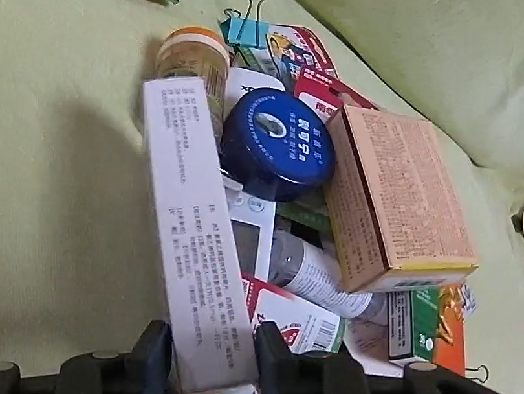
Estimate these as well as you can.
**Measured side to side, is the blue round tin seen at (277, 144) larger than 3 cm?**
Yes

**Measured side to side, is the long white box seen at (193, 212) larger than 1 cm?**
Yes

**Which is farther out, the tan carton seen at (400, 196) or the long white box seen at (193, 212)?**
tan carton

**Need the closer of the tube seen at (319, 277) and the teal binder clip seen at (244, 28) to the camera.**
tube

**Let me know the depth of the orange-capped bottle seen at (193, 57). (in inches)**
10.9

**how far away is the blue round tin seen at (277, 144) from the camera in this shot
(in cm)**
26.0

